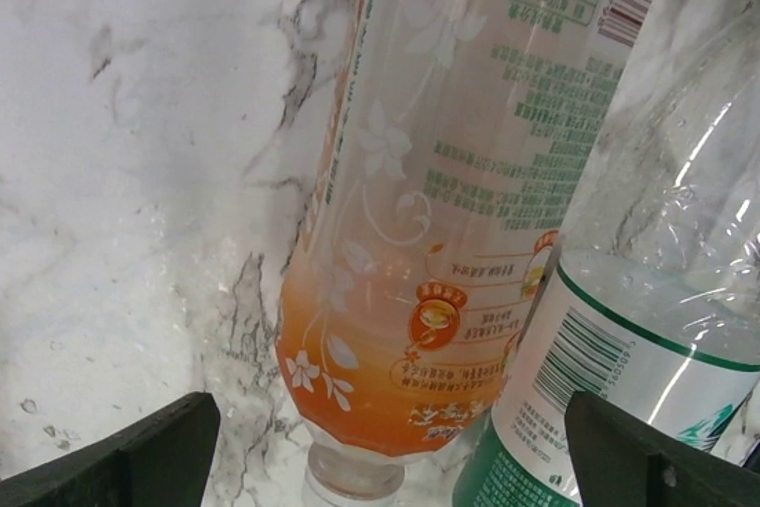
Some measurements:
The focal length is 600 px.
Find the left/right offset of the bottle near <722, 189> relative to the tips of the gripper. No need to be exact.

10 cm to the right

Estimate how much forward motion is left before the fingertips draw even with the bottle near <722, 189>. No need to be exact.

7 cm

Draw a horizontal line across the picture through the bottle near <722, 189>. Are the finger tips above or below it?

below

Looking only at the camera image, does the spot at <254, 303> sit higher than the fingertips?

yes

